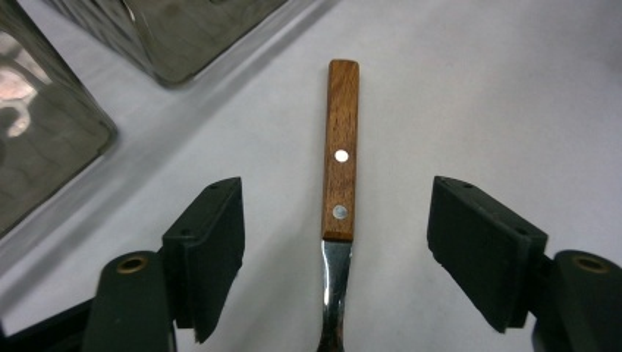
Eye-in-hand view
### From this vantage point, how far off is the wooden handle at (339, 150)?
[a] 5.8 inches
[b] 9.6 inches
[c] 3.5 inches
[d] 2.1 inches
a

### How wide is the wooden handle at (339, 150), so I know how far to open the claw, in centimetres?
1.3 centimetres

